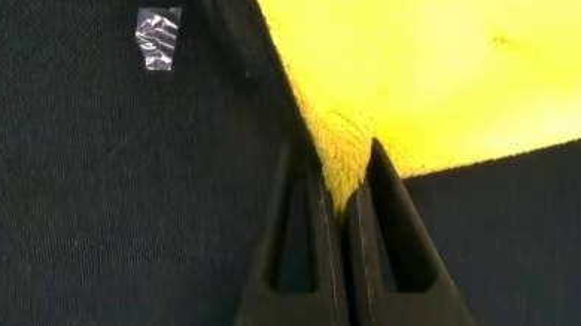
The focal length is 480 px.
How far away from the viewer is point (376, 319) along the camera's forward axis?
0.073 meters

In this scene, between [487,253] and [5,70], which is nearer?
[5,70]

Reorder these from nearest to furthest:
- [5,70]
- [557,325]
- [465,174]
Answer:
[5,70], [465,174], [557,325]

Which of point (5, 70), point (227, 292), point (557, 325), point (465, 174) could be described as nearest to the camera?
point (5, 70)

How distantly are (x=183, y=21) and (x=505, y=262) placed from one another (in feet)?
0.675

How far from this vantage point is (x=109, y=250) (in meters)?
0.202

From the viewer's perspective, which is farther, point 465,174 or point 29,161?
point 465,174

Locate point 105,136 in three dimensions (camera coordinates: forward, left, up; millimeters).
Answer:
(198, 77, 11)

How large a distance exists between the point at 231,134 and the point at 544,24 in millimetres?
140

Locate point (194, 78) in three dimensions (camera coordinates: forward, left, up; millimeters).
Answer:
(206, 41, 36)

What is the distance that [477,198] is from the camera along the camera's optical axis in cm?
25.2

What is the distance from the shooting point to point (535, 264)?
0.266m

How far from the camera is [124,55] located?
19.7cm

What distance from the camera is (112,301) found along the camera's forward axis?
0.669 ft

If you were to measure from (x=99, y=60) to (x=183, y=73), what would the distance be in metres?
0.034

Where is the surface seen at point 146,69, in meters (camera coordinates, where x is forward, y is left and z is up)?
(0.200, 0.060, 0.039)

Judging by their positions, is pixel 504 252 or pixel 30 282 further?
pixel 504 252

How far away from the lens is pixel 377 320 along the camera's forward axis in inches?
2.85

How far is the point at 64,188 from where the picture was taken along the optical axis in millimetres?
195

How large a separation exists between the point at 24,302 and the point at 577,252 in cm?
28.3

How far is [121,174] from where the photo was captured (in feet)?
0.659

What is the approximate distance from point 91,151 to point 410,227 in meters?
0.149

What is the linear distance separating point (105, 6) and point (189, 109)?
2.10 inches
